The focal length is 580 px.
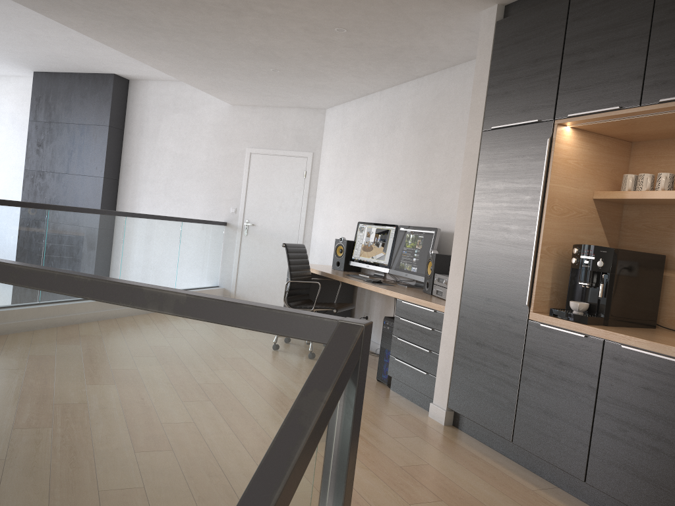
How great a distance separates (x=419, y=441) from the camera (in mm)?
3418

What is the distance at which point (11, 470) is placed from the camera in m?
1.40

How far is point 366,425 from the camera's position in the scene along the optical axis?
3589mm

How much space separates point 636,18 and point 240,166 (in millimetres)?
5867

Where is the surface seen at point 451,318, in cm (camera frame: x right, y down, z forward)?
(74, 43, 381)

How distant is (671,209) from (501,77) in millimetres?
1232

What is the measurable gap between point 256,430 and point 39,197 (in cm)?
876

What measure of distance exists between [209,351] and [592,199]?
8.97 feet

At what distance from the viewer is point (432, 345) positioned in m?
3.99

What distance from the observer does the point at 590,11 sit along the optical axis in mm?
3004

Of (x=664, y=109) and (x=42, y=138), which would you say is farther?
(x=42, y=138)

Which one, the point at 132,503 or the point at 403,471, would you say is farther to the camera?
the point at 403,471

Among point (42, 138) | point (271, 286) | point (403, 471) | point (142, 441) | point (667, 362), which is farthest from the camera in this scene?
point (42, 138)

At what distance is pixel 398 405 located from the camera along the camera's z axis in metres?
4.09

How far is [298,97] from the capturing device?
705 centimetres

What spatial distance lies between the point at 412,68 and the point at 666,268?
297 cm

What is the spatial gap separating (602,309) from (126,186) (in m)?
7.29

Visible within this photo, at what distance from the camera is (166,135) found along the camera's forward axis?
835 cm

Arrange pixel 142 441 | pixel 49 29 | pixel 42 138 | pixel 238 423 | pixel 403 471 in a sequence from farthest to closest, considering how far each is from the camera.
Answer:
pixel 42 138 > pixel 49 29 > pixel 403 471 > pixel 142 441 > pixel 238 423

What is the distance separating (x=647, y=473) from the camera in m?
2.50

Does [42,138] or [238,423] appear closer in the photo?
[238,423]

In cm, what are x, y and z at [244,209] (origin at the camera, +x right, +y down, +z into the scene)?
(-126, -59, 792)

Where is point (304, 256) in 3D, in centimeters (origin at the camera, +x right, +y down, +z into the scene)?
(-32, 4, 573)
